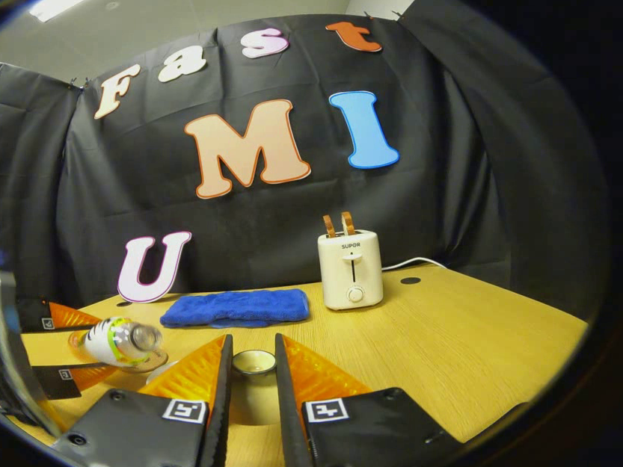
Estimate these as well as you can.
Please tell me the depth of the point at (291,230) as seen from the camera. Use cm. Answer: About 78.9 cm.
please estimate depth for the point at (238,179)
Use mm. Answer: About 766 mm.
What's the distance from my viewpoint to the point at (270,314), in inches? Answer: About 17.5 in.
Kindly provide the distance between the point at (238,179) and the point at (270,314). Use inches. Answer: About 21.0 in.
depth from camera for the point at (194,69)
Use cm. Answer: About 77.7 cm.
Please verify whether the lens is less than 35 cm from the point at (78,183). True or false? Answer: False.
